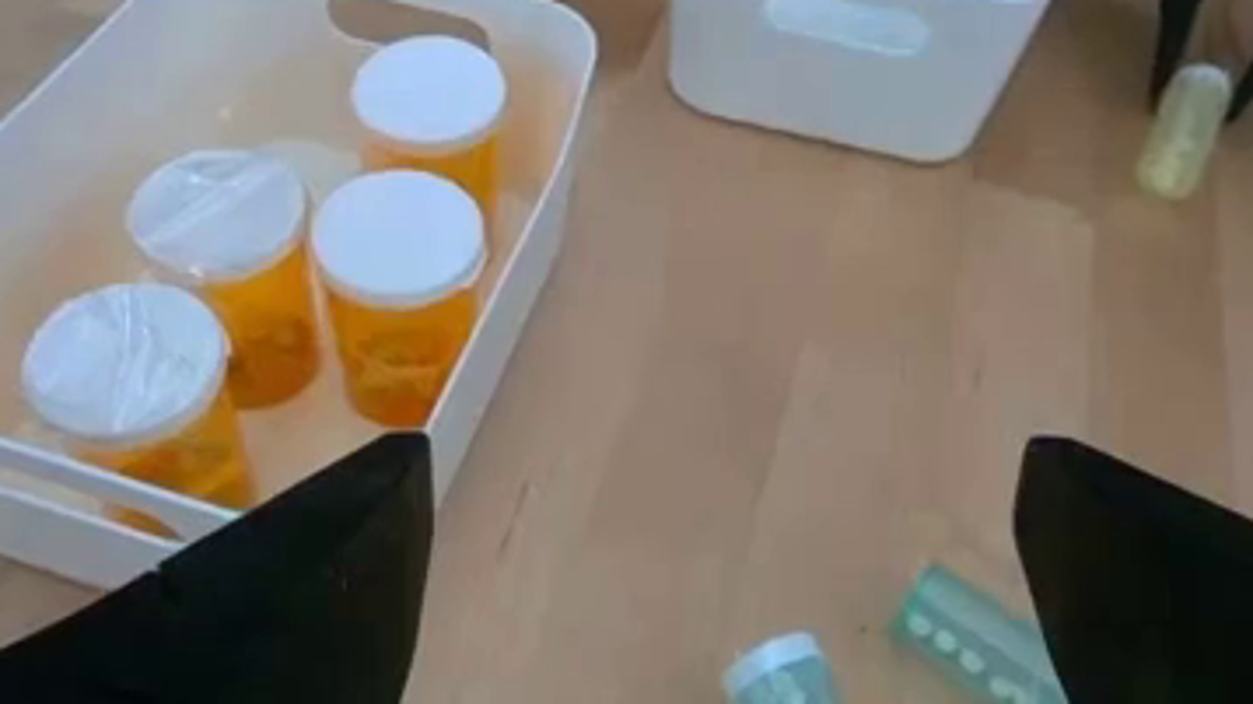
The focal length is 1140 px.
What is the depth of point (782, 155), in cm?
44.9
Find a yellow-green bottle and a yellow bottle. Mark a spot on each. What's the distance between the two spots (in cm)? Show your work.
Yellow-green bottle: pixel (1195, 99), depth ≈ 45.0 cm
Yellow bottle: pixel (124, 373), depth ≈ 26.6 cm
Offset across the image ≈ 36.0 cm
Depth offset = 45.0 - 26.6 = 18.4 cm
Total distance = sqrt(offset across the image^2 + depth offset^2) = sqrt(36.0^2 + 18.4^2) = 40.4 cm
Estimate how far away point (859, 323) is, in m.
0.394
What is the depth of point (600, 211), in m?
0.420
